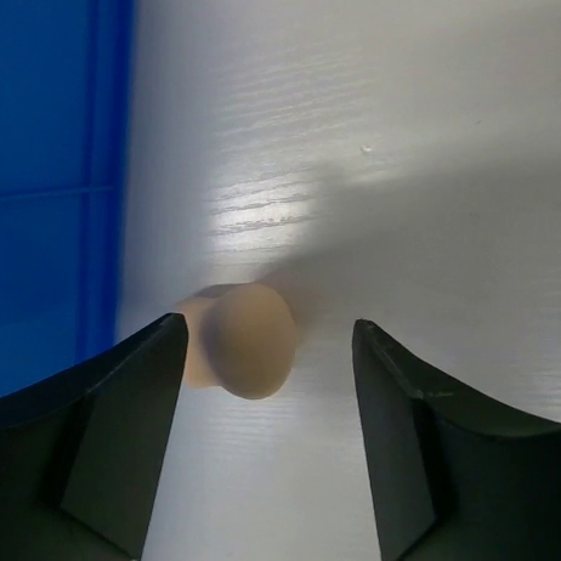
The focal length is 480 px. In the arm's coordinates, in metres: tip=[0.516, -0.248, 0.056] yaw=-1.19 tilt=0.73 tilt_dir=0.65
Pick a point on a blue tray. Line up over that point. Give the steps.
Blue tray: at (13, 63)
Spot straight below the gripper: (286, 306)
Gap right in the image ≈ -0.060 m
Gap up in the image ≈ 0.074 m
Image right, in the arm's axes = (cos(yaw), sin(yaw)) = (cos(-1.19), sin(-1.19)) = (0.372, -0.928)
Image up, in the arm's axes = (-sin(yaw), cos(yaw)) = (0.928, 0.372)
Move = gap right × image right + gap up × image up = -0.060 × (0.372, -0.928) + 0.074 × (0.928, 0.372) = (0.046, 0.083) m
Goal = tip + move = (0.516, -0.248) + (0.046, 0.083) = (0.562, -0.165) m
Length of the move = √(0.046² + 0.083²) = 0.095 m
Lined up before moving (within 0.02 m)? 0.095 ≥ 0.02, so no
